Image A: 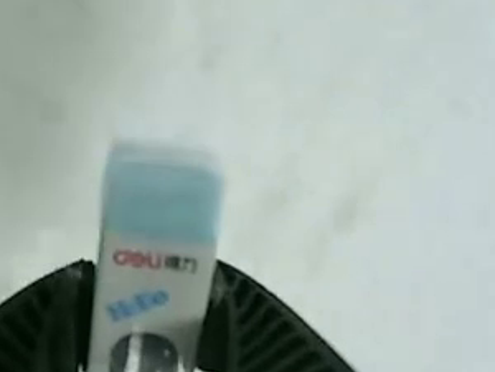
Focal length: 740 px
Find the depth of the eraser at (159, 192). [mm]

The distance from the camera to the eraser at (159, 192) is 117 millimetres.

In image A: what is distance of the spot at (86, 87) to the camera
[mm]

The spot at (86, 87) has a depth from the camera of 172 millimetres.

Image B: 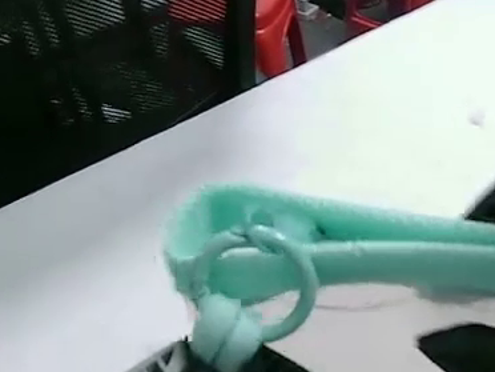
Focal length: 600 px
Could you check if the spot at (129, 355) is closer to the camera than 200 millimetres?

No

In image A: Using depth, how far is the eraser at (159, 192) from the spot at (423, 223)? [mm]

The direct distance between the eraser at (159, 192) and the spot at (423, 223) works out to 105 millimetres.

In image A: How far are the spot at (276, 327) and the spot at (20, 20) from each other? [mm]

The distance from the spot at (276, 327) to the spot at (20, 20) is 96 millimetres.

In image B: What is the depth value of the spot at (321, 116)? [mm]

The z-distance from the camera to the spot at (321, 116) is 520 millimetres.

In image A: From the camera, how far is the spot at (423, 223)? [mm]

The camera depth at the spot at (423, 223) is 203 millimetres.

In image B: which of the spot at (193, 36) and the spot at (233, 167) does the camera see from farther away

Of the spot at (193, 36) and the spot at (233, 167), the more distant from the viewpoint is the spot at (193, 36).

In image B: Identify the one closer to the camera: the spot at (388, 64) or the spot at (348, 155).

The nearer to the camera, of the spot at (388, 64) and the spot at (348, 155), is the spot at (348, 155).

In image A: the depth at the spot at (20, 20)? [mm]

The camera is separated from the spot at (20, 20) by 166 millimetres.

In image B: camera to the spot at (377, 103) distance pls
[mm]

The distance between the lens and the spot at (377, 103) is 520 millimetres.

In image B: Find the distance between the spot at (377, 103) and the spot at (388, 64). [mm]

The segment joining the spot at (377, 103) and the spot at (388, 64) has a length of 58 millimetres.

